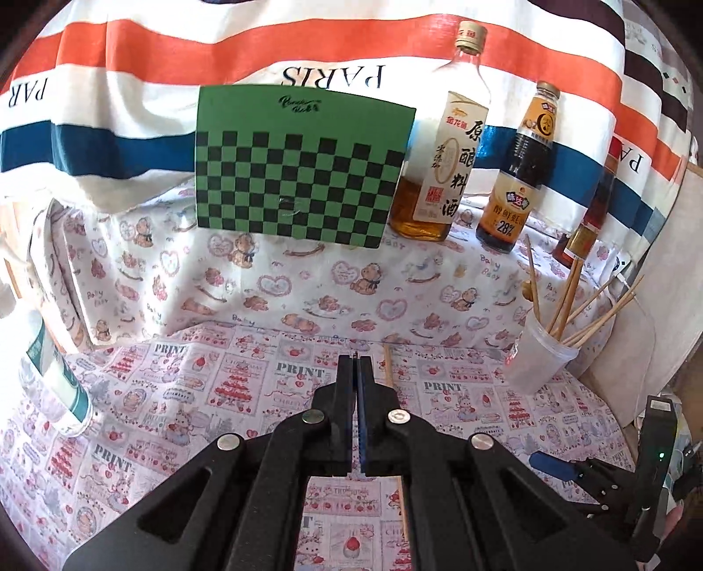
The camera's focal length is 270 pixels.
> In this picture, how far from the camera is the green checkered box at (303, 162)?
191 mm
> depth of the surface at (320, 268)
271 mm
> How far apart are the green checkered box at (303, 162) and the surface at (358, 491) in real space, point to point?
279 mm
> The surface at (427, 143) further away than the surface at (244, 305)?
no
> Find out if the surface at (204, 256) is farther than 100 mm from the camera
yes
